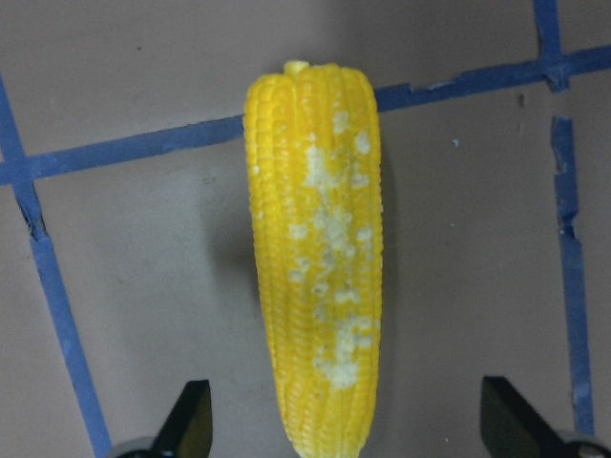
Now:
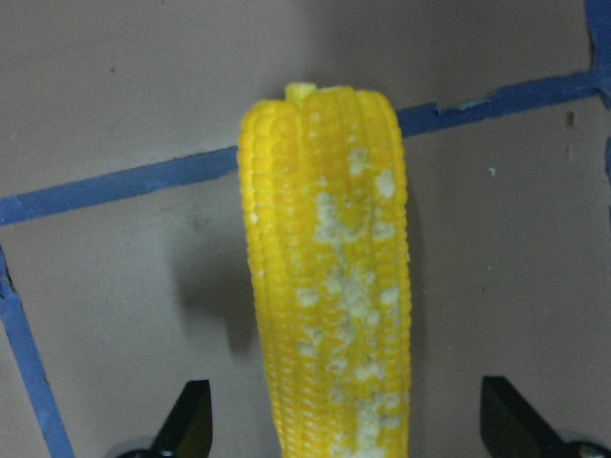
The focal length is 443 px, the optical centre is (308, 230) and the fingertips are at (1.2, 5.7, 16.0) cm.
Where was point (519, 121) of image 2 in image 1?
[479, 101]
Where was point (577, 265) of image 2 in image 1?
[526, 225]
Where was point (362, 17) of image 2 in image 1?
[349, 9]
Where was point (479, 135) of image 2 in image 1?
[445, 111]
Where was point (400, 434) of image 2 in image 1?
[371, 354]
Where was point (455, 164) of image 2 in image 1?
[425, 135]
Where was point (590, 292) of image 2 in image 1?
[538, 248]
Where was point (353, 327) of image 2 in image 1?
[334, 258]
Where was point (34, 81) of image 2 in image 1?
[73, 56]
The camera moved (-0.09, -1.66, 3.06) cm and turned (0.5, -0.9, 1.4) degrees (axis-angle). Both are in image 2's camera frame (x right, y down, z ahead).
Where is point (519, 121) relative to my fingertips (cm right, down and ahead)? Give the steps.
Same point in image 1: (479, 101)
Lens distortion: small
Without the rotation = (479, 101) rotated by (-0.5, 0.9, -1.4) degrees = (483, 100)
Parallax in x = 483 − 519 = -36 px
Pixels from centre = 483 − 308 = 175 px
Depth = (focal length × move right − pixels from centre × move ahead) ÷ parallax = (443 × (-0.09) − 175 × 3.06) ÷ (-36) = (-39.87 − 535.5) ÷ (-36) = -575.37 ÷ (-36) = 16.0 cm
Right of the camera = (x − centre x) × depth ÷ focal length = (519 − 308) × 16.0 ÷ 443 = 7.6 cm
Down from the camera = (y − centre y) × depth ÷ focal length = (121 − 230) × 16.0 ÷ 443 = -3.9 cm
Offset = (right, down, depth) − fingertips = (7.6, -3.9, 16.0) − (1.2, 5.7, 16.0) = (6.4, -9.6, 0.0) cm
Between the fingers? no
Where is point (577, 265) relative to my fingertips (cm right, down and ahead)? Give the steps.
Same point in image 1: (526, 225)
Lens distortion: small
Without the rotation = (526, 225) rotated by (-0.5, 0.9, -1.4) degrees = (535, 223)
Parallax in x = 535 − 577 = -42 px
Pixels from centre = 535 − 308 = 227 px
Depth = (focal length × move right − pixels from centre × move ahead) ÷ parallax = (443 × (-0.09) − 227 × 3.06) ÷ (-42) = (-39.87 − 694.62) ÷ (-42) = -734.49 ÷ (-42) = 17.5 cm
Right of the camera = (x − centre x) × depth ÷ focal length = (577 − 308) × 17.5 ÷ 443 = 10.6 cm
Down from the camera = (y − centre y) × depth ÷ focal length = (265 − 230) × 17.5 ÷ 443 = 1.4 cm
Offset = (right, down, depth) − fingertips = (10.6, 1.4, 17.5) − (1.2, 5.7, 16.0) = (9.4, -4.3, 1.5) cm
Between the fingers? no
